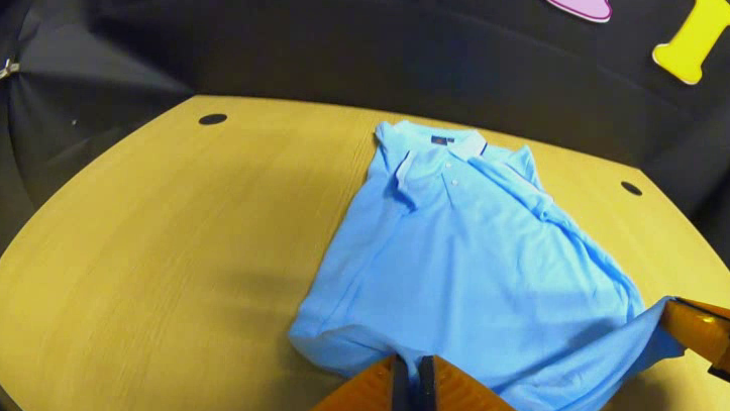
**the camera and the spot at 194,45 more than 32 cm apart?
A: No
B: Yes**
B

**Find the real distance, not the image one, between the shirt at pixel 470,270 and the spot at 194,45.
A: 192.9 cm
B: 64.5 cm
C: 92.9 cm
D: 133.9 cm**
B

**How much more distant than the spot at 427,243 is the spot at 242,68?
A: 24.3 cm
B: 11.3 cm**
A

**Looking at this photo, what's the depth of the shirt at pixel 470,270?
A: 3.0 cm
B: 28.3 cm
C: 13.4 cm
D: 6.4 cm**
B

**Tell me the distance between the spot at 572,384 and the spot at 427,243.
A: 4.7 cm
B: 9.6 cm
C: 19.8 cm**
C

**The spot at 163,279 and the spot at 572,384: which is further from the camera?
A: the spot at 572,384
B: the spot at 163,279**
B

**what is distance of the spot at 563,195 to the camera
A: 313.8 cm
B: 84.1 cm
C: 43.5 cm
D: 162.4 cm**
C

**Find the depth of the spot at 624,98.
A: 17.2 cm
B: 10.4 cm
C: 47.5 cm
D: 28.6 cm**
C

